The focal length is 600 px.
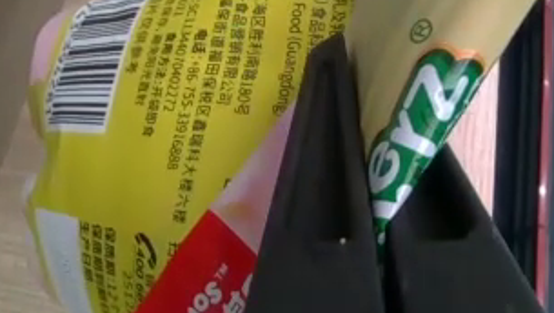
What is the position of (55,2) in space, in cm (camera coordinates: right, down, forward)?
(-15.0, -10.5, 39.6)

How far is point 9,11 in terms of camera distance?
0.345 meters

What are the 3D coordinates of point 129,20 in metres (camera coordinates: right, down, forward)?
(-0.039, -0.036, 0.156)

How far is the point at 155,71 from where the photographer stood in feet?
0.469

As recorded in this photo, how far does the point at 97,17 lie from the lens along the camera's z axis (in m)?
0.166

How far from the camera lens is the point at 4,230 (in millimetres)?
352

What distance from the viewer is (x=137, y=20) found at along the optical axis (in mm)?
154

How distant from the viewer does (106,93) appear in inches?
5.99

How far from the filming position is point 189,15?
0.143 metres

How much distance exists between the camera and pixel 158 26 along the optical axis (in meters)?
0.148

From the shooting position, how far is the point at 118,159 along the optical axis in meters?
0.143
